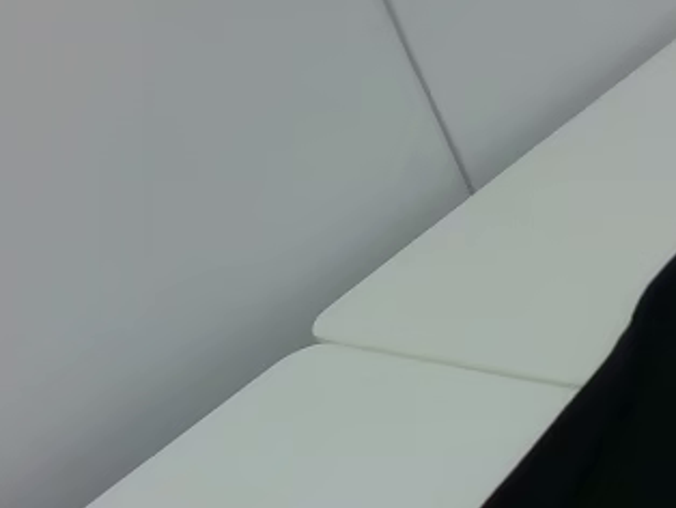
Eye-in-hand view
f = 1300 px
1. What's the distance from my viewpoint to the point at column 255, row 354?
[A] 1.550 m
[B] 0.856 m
B
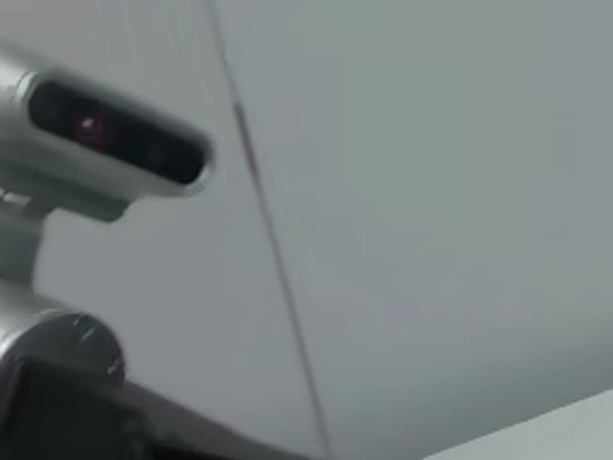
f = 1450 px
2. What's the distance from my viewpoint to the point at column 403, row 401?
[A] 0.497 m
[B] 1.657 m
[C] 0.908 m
C
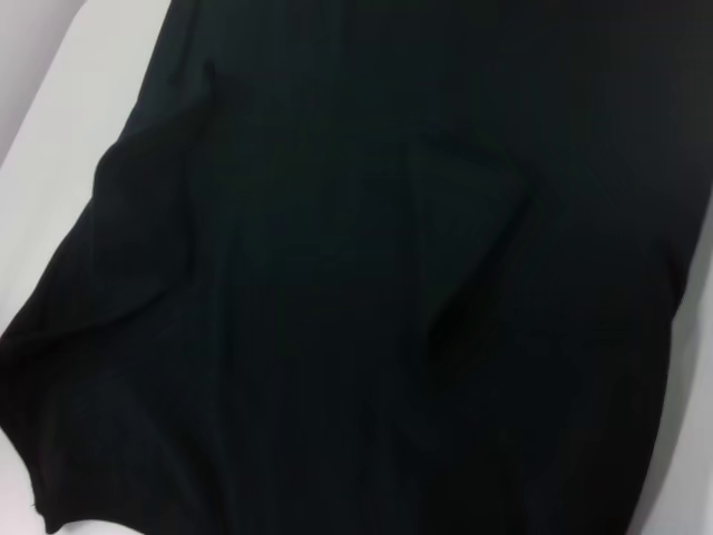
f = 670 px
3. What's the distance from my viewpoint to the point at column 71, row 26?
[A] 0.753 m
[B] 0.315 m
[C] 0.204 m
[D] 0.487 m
A
